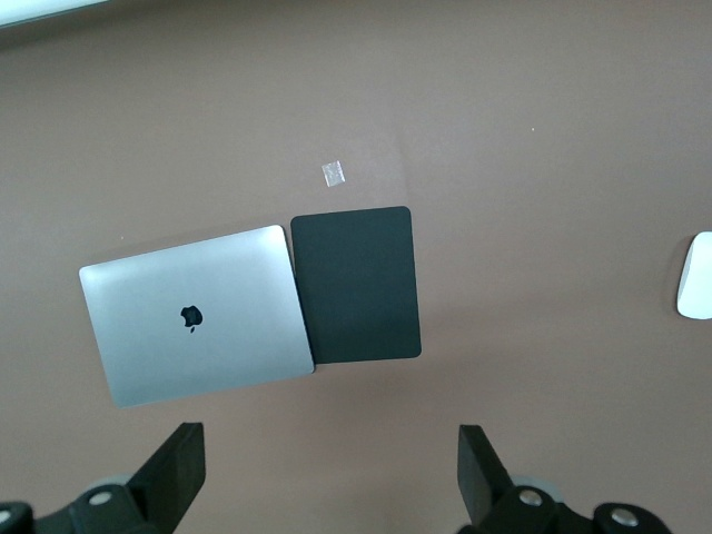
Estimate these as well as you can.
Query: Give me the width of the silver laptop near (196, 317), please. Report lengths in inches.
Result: Around 8 inches across.
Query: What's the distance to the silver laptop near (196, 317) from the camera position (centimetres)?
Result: The camera is 59 centimetres from the silver laptop near (196, 317).
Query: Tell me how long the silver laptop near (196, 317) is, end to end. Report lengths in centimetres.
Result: About 30 centimetres, I think.
